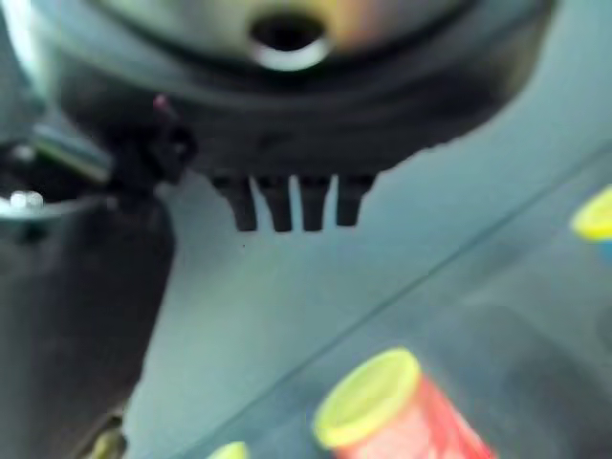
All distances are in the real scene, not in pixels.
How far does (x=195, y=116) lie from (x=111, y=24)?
1.6cm

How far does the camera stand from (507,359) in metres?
0.22

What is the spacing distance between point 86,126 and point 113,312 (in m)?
0.04

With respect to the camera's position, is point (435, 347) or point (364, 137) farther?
point (435, 347)

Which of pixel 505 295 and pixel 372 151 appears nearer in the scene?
pixel 372 151

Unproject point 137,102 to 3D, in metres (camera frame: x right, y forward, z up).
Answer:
(-0.030, 0.051, 0.024)

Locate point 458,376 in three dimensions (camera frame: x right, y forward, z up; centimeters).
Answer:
(12.3, 23.2, -11.0)

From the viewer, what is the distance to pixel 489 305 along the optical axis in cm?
23.1

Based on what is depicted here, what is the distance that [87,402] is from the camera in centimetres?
6.3

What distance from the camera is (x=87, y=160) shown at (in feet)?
0.18

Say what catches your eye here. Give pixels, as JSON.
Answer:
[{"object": "red can", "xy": [403, 411]}]

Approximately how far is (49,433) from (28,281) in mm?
34

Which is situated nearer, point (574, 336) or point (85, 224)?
point (85, 224)

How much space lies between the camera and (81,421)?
6.3 cm

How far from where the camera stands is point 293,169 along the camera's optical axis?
0.234ft

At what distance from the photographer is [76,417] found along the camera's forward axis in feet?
0.20

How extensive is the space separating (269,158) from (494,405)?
26.2 cm

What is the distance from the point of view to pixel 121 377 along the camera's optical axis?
0.227 ft
